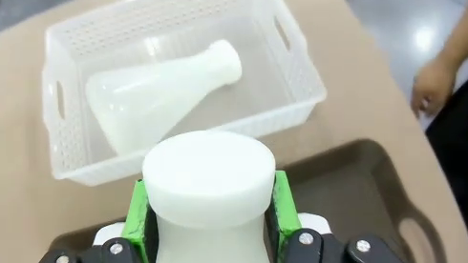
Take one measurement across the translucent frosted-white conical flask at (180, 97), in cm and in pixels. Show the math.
Real size ≈ 18.6 cm
Opposite edges: (96, 120), (233, 83)
Apparent size = √((233 - 96)² + (120 - 83)²) = 142 px
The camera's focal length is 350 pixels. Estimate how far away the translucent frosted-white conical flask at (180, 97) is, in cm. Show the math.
Distance = focal length × real size / apparent size = 350 × 18.6 / 142 = 45.8 cm
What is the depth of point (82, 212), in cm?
42.2
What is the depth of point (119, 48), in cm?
52.3
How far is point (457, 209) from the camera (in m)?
0.304
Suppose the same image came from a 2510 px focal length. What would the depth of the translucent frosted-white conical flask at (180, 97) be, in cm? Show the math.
Distance = focal length × real size / apparent size = 2510 × 18.6 / 142 = 328.8 cm
